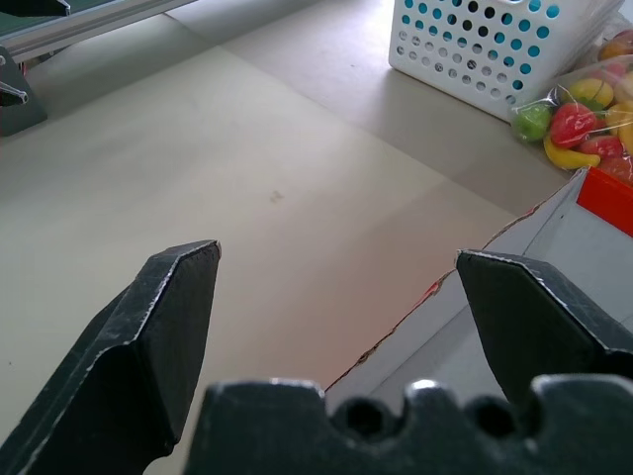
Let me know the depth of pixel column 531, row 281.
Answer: 71 millimetres
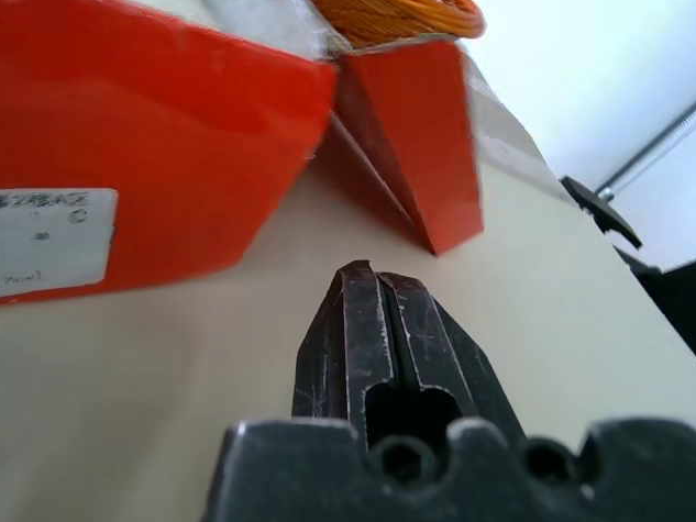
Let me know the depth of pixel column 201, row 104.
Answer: 90 millimetres
